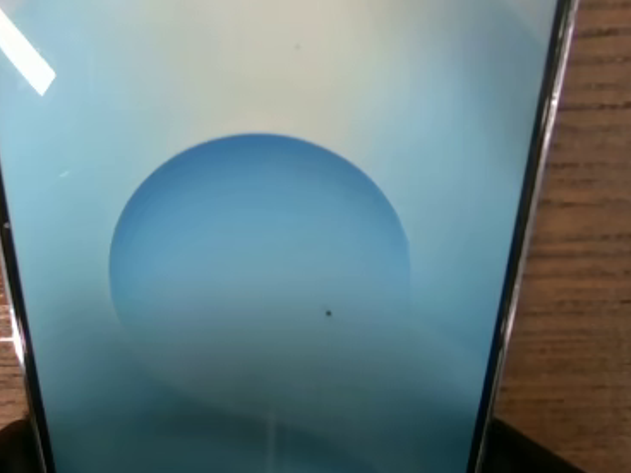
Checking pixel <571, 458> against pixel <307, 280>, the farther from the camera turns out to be pixel <571, 458>.
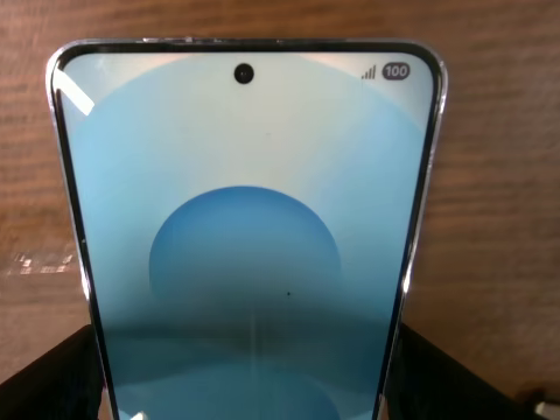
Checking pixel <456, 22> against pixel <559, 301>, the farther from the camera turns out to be pixel <559, 301>.
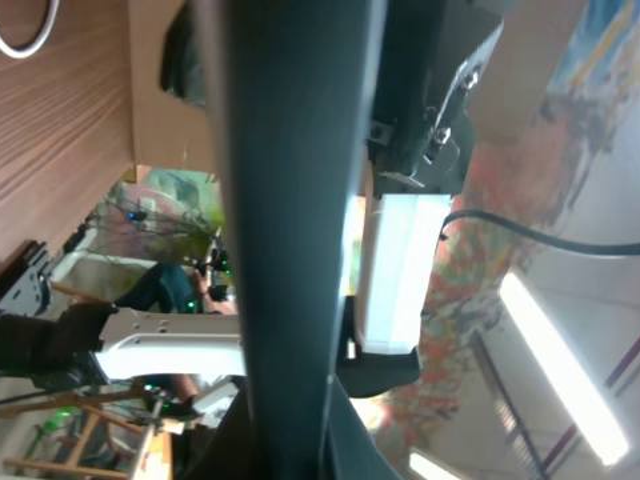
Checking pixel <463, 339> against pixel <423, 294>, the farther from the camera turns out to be pixel <463, 339>.
